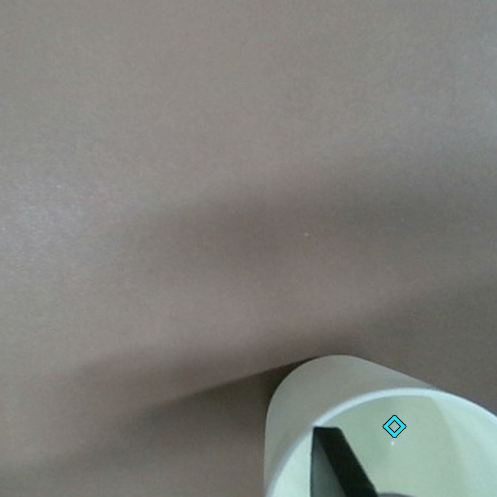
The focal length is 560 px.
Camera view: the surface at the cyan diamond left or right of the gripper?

right

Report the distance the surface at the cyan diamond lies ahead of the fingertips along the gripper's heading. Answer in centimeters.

6.0

